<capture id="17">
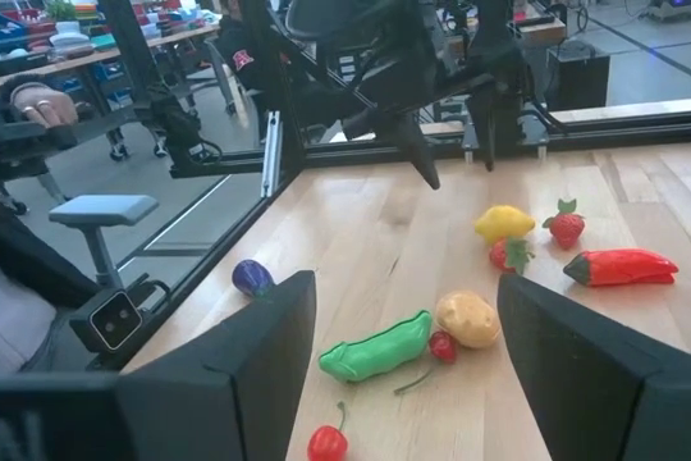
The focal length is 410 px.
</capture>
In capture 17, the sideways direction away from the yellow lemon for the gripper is left.
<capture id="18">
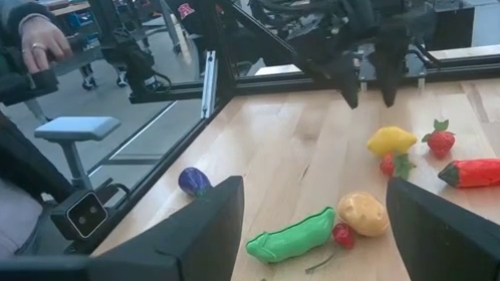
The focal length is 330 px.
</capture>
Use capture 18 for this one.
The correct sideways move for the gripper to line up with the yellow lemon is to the right.
